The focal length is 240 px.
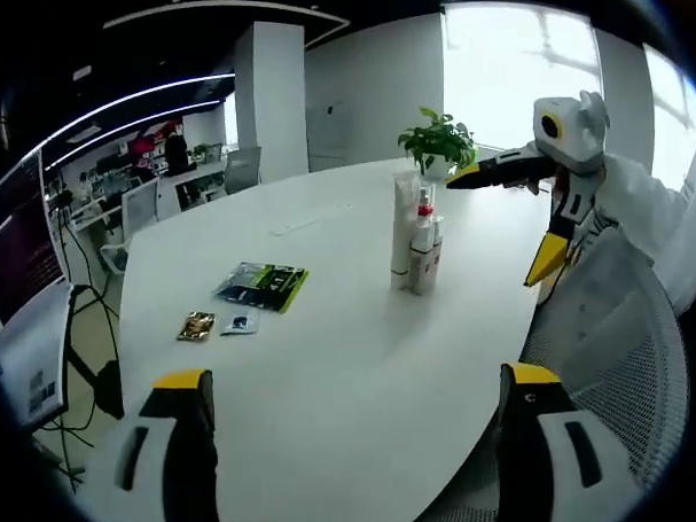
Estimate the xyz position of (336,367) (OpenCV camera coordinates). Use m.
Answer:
(-0.015, 0.129, 0.274)

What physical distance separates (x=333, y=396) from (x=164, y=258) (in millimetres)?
580

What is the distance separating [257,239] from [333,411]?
0.465 meters

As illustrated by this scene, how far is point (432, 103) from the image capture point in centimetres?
212.1

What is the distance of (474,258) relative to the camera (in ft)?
1.521

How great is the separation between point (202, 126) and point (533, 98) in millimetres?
5610

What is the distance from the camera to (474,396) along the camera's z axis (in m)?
0.220

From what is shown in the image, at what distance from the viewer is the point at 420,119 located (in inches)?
91.09

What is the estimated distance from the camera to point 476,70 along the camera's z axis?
1622 mm

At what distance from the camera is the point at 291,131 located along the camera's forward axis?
2662 millimetres

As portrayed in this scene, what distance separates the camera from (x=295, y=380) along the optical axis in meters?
0.259

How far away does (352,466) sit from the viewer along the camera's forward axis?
169mm

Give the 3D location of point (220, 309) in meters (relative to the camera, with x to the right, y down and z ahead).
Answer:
(-0.215, 0.081, 0.364)

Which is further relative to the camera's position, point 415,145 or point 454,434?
point 415,145

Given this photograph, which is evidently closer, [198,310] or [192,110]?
[198,310]

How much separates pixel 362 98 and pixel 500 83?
1.753 m

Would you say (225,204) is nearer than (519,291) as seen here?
No
